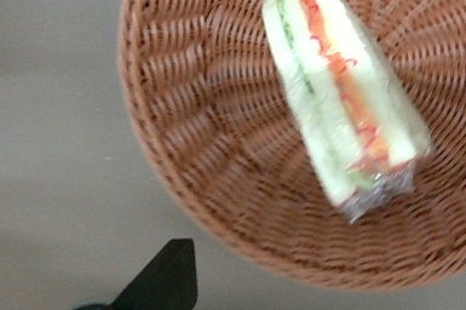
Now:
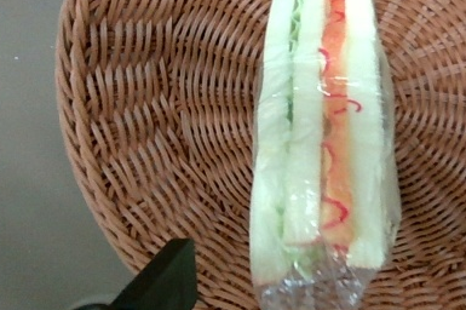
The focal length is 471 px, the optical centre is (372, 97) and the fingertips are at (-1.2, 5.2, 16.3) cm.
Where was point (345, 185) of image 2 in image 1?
[367, 114]
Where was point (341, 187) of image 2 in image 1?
[365, 117]
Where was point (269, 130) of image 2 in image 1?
[300, 106]
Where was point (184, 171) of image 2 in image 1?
[263, 181]
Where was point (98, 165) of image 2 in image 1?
[200, 199]
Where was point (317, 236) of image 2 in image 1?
[362, 155]
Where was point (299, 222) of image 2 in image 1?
[345, 150]
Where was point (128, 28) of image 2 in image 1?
[175, 94]
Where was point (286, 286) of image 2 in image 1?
[357, 197]
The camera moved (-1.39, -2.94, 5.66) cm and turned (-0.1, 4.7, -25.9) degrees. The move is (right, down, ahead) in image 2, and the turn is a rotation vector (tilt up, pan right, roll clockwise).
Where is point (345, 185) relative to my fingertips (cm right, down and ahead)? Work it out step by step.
Match in image 1: (367, 114)
Lens distortion: small
Corrected for the turn = (367, 114) rotated by (0.1, -4.7, 25.9) degrees = (323, 101)
Disparity in y = 101 - 185 = -84 px
Pixels from centre = 101 - 97 = 4 px
Depth = (focal length × move down - pixels from centre × move ahead) / disparity = (471 × (-2.94) - 4 × 5.66) / (-84) = (-1384.74 - 22.64) / (-84) = -1407.38 / (-84) = 16.8 cm
Right of the camera = (x - centre x) × depth / focal length = (345 - 372) × 16.8 / 471 = -1.0 cm
Down from the camera = (y - centre y) × depth / focal length = (185 - 97) × 16.8 / 471 = 3.1 cm
From the fingertips = (right, down, depth) - fingertips = (-1.0, 3.1, 16.8) - (-1.2, 5.2, 16.3) = (0.2, -2.1, 0.5) cm
Between the fingers? no
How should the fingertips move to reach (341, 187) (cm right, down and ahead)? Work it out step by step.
Match in image 1: (365, 117)
Lens distortion: small
Corrected for the turn = (365, 117) rotated by (0.1, -4.7, 25.9) degrees = (320, 103)
Disparity in y = 103 - 187 = -84 px
Pixels from centre = 103 - 97 = 6 px
Depth = (focal length × move down - pixels from centre × move ahead) / disparity = (471 × (-2.94) - 6 × 5.66) / (-84) = (-1384.74 - 33.96) / (-84) = -1418.7 / (-84) = 16.9 cm
Right of the camera = (x - centre x) × depth / focal length = (341 - 372) × 16.9 / 471 = -1.1 cm
Down from the camera = (y - centre y) × depth / focal length = (187 - 97) × 16.9 / 471 = 3.2 cm
From the fingertips = (right, down, depth) - fingertips = (-1.1, 3.2, 16.9) - (-1.2, 5.2, 16.3) = (0.1, -2.0, 0.6) cm
Between the fingers? no
